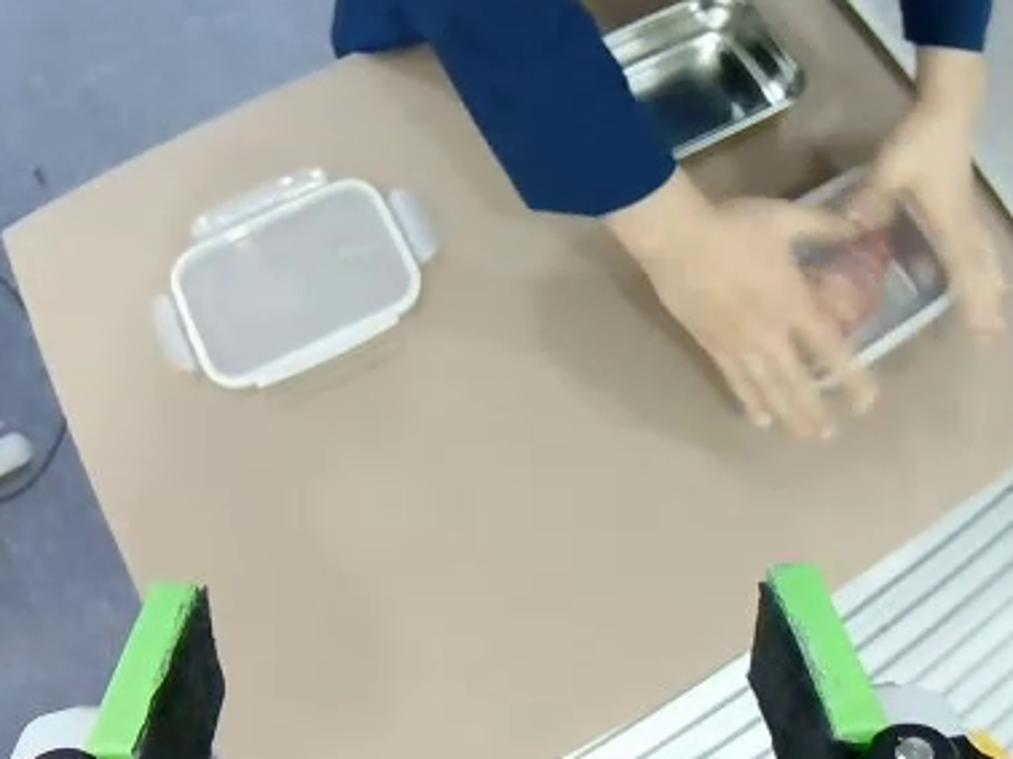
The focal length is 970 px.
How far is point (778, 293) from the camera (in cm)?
63.3
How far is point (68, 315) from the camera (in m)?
0.761
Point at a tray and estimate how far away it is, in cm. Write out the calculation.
Location: (698, 60)
Opposite edges: (677, 4), (740, 131)
Size in the image = √((740 − 677)² + (131 − 4)²) = 142 px
Actual size ≈ 12.5 cm
Depth = focal length × actual size ÷ size in the image = 970 × 12.5 ÷ 142 = 85.4 cm
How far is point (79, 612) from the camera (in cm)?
156.9
